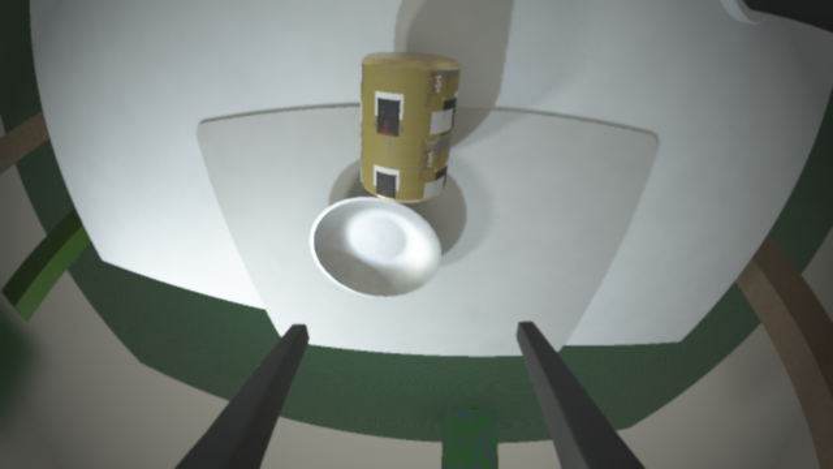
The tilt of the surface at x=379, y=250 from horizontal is 0 deg.
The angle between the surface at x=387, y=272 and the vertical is 58 deg.
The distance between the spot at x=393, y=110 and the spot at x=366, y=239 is 18.9 centimetres.
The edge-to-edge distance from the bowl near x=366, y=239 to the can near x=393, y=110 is 2.2 centimetres.
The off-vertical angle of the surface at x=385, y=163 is 72 deg.
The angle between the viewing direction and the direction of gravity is 38 deg.
